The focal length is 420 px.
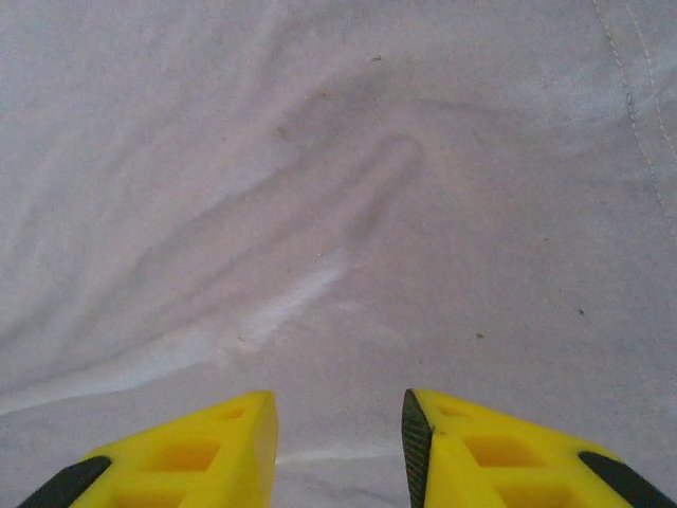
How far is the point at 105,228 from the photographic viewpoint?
199 millimetres

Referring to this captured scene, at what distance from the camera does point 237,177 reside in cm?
17.2

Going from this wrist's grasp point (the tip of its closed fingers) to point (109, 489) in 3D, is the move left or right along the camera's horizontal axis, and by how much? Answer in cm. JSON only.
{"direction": "left", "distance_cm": 3.2}

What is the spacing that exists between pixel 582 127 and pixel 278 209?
0.11 metres

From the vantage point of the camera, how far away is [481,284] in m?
0.15

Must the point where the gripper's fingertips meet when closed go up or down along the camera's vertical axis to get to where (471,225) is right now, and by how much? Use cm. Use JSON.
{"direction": "up", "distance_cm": 4.6}

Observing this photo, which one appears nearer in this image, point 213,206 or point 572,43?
point 572,43

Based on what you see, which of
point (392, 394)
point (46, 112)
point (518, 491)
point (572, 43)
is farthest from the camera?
point (46, 112)

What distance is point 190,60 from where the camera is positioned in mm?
168

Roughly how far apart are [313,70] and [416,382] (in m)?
0.13

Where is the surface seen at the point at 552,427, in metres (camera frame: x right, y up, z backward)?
(0.081, -0.064, -0.153)

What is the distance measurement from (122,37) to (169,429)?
172 millimetres

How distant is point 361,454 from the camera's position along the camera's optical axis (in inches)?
7.09

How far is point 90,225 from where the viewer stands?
0.20 m

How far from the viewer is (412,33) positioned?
0.14 m

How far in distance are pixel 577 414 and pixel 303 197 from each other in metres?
0.13

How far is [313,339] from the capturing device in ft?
0.58

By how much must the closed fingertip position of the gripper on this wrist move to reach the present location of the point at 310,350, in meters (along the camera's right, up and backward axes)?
(-0.011, -0.006, -0.085)

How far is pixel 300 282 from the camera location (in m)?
0.17

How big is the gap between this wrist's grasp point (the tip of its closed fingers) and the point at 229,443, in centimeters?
3.2

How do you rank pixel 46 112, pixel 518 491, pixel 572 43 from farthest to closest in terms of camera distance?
pixel 46 112
pixel 572 43
pixel 518 491

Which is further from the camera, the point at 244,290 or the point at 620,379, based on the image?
the point at 244,290

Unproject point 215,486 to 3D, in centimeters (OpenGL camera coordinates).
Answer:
(-1.6, -3.2, -5.6)

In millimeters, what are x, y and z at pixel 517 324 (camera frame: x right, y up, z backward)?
(66, -25, -149)

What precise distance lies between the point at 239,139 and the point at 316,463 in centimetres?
14.6

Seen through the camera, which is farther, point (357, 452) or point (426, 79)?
point (357, 452)

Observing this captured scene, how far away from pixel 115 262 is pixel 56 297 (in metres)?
0.05
